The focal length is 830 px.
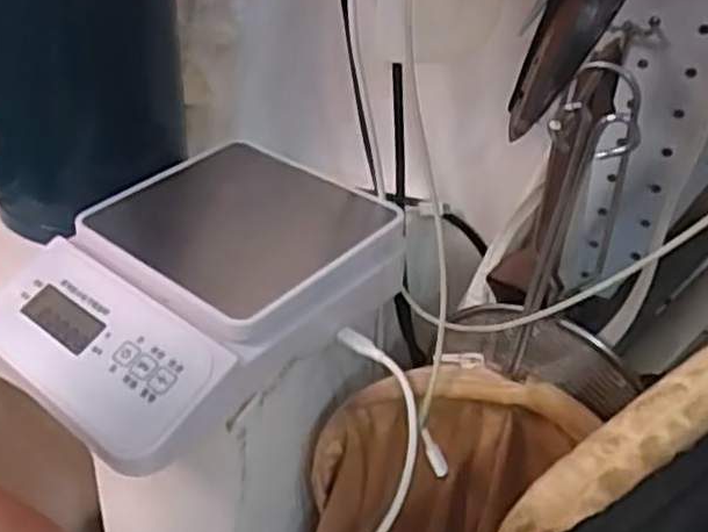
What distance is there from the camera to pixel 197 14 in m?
0.590

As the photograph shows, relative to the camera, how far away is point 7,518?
0.385 meters

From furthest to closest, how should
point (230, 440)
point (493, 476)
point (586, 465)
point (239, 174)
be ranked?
point (239, 174), point (493, 476), point (230, 440), point (586, 465)

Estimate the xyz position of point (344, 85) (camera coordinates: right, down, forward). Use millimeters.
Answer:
(-8, -137, 622)

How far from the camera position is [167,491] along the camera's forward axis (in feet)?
1.578

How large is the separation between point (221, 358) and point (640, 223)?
28.5 cm

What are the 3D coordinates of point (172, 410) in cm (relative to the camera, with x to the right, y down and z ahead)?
(-8.9, 7.0, 40.1)

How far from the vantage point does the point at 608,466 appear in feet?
1.171

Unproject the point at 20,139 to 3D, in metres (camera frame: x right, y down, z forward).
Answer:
(-0.245, -0.092, 0.579)

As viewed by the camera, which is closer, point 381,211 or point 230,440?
point 230,440

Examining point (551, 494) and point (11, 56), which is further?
point (11, 56)

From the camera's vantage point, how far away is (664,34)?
47.6 cm

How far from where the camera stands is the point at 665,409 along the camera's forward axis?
35.5 cm

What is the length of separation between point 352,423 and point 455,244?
0.171 m

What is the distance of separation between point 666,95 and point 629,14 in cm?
5.4

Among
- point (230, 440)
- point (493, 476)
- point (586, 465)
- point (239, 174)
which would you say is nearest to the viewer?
point (586, 465)

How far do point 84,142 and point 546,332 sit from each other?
0.334 m

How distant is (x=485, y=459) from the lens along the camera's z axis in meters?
0.485

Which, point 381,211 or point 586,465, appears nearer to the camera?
point 586,465

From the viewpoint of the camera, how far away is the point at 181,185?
0.531 meters

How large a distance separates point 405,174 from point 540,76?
0.246 metres

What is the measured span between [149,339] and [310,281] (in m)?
0.092

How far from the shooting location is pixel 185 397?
0.404m
